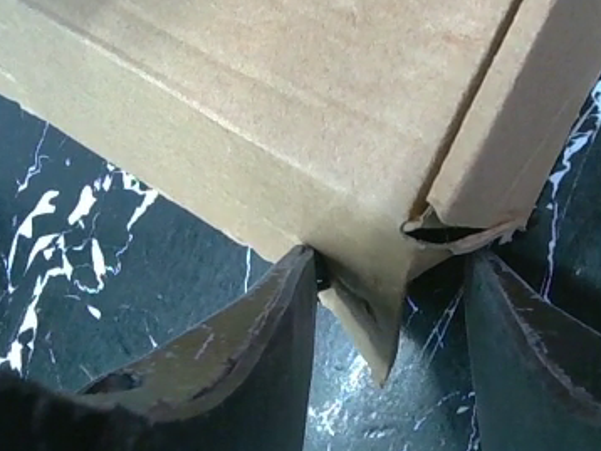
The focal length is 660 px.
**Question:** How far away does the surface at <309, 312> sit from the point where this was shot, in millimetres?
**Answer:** 133mm

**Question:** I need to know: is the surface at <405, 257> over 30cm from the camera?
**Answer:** no

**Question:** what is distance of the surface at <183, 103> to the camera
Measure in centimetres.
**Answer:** 13.9cm

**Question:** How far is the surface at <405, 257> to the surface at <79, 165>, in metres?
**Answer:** 0.150m

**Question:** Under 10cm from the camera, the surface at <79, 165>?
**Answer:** no

